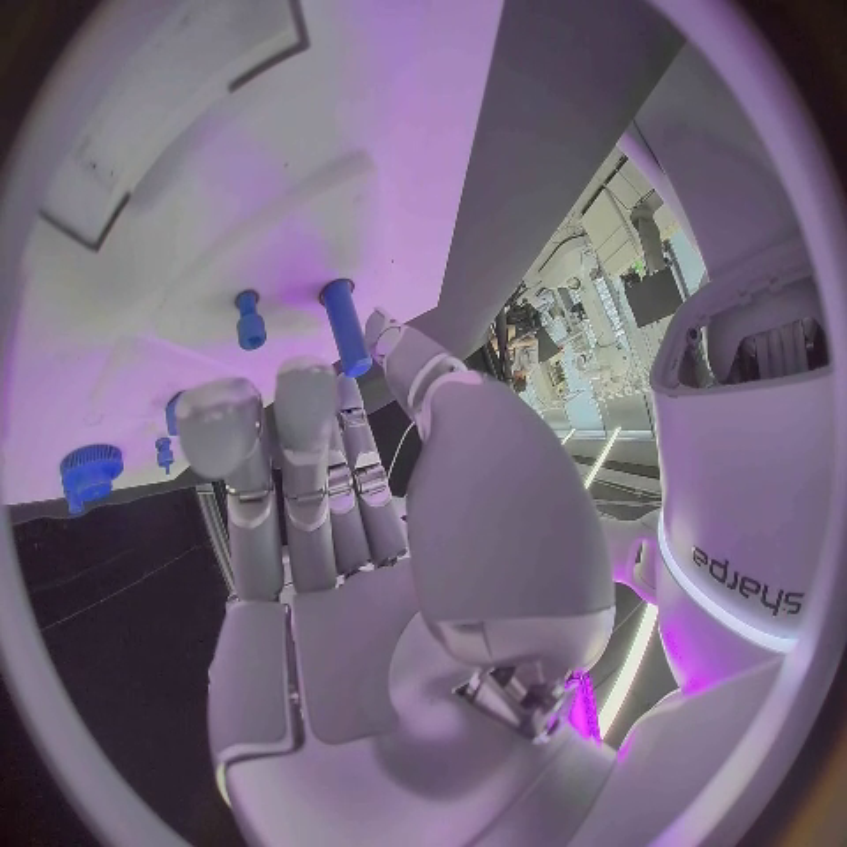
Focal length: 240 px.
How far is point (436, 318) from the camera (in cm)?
27.5
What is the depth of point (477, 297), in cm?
27.9
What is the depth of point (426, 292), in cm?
20.1
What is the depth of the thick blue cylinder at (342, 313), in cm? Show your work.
Real size: about 4.7 cm
Edge pixels: (334, 280), (358, 374)
Size in pixels = sqrt((358 - 334)^2 + (374 - 280)^2) = 97 px
Distance from the camera = focal length * real size / size in pixels = 240 * 4.7 / 97 = 11.6 cm
